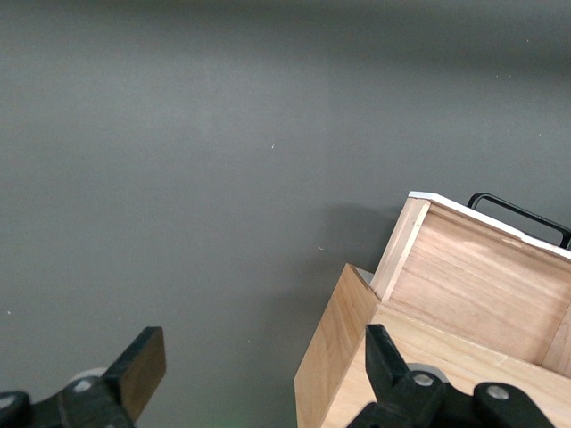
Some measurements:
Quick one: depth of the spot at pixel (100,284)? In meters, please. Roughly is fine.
0.65
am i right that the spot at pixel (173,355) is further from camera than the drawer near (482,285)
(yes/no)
yes
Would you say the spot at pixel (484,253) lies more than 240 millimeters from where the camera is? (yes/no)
yes
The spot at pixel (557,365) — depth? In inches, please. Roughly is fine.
20
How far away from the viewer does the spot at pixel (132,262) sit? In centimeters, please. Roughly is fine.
64
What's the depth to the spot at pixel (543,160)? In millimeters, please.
632
